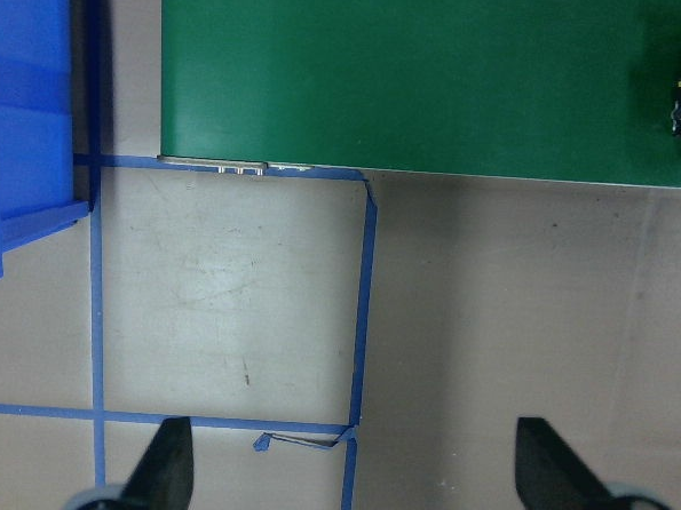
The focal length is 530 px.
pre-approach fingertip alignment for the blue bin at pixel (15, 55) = left by 216 mm, then up by 156 mm
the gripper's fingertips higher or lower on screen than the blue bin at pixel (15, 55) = lower
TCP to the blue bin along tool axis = 210 mm
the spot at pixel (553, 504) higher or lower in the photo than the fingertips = lower
